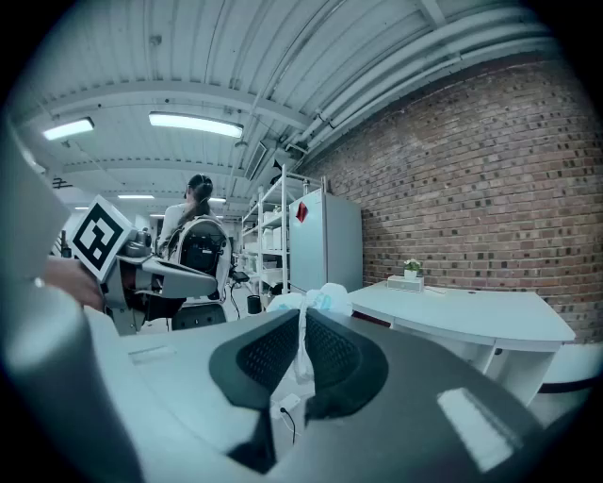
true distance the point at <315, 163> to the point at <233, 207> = 3.4 m.
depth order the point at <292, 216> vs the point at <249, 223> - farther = The point at <249, 223>.
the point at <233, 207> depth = 4.3 m.
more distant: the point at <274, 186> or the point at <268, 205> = The point at <268, 205>.
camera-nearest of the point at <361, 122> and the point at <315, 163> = The point at <361, 122>.
